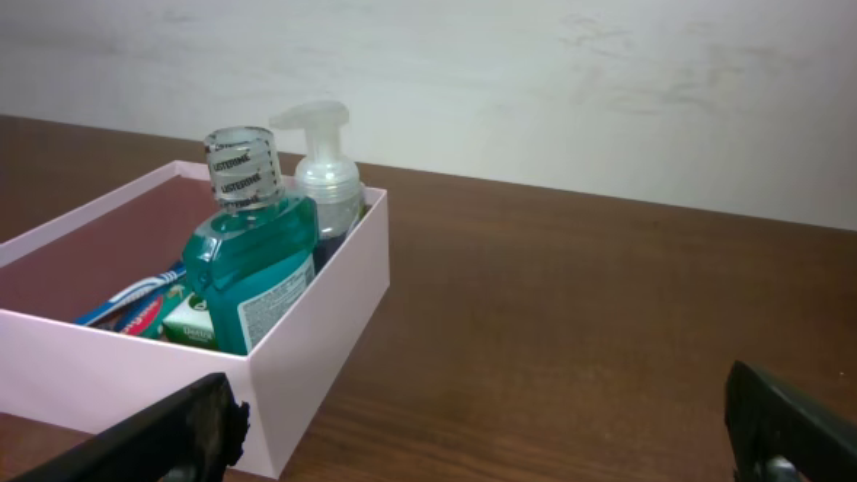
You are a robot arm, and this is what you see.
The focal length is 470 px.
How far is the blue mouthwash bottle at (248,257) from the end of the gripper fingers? 17.7 cm
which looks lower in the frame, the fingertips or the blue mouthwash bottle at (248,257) The fingertips
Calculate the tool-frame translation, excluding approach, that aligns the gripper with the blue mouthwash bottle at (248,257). 10.7 cm left, 4.1 cm down
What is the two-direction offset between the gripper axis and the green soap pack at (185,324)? 19.3 cm left, 12.7 cm down
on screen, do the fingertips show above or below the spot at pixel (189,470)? Above
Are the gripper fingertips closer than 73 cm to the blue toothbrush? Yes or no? Yes
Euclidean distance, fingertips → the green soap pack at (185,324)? 30.3 cm
